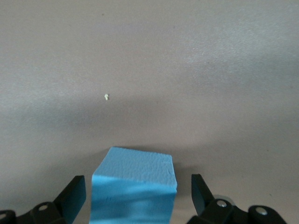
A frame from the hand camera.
| the blue block @ 134,186 range from camera (centimeters) | 12 |
